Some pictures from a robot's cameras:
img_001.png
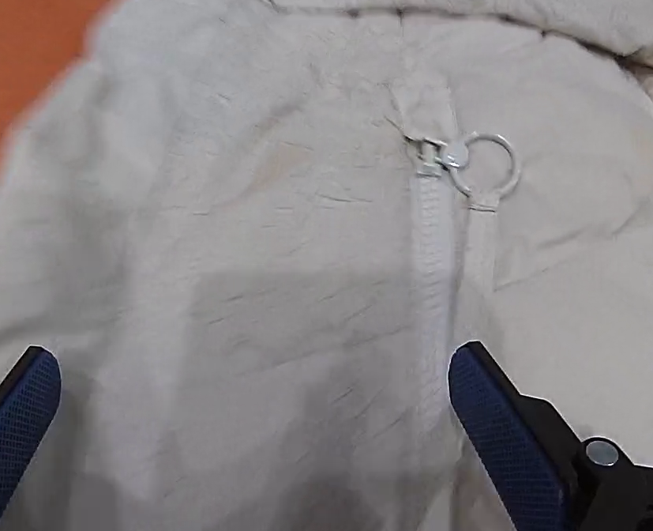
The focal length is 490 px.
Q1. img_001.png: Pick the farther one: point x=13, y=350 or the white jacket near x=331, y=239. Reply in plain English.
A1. I think the white jacket near x=331, y=239.

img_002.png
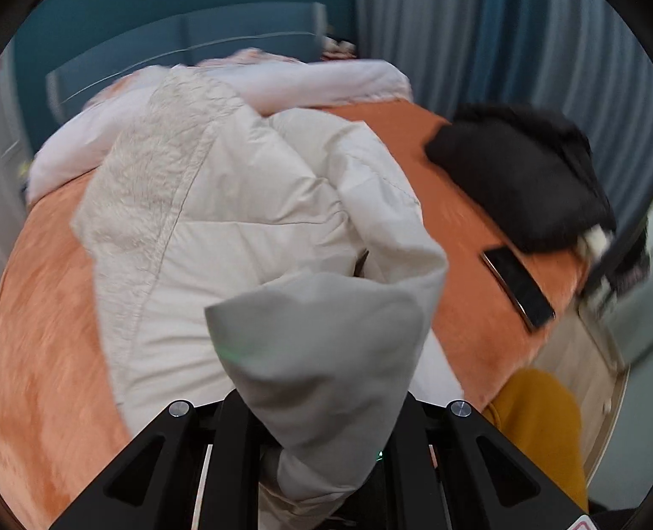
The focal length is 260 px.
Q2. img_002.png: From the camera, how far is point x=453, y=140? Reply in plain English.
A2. Somewhere near 52.9 cm.

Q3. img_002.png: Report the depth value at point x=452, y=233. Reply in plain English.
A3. Approximately 41.7 cm.

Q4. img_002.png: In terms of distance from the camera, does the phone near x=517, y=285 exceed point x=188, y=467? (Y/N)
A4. Y

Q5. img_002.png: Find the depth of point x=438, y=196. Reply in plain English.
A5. Looks like 49.6 cm.

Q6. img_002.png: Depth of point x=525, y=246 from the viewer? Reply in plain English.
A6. 40.3 cm, roughly.

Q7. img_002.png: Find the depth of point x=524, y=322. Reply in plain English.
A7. About 30.8 cm.

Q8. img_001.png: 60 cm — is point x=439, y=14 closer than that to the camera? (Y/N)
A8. Y

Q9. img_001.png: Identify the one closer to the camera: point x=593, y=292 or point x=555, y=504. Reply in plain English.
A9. Point x=555, y=504 is closer.

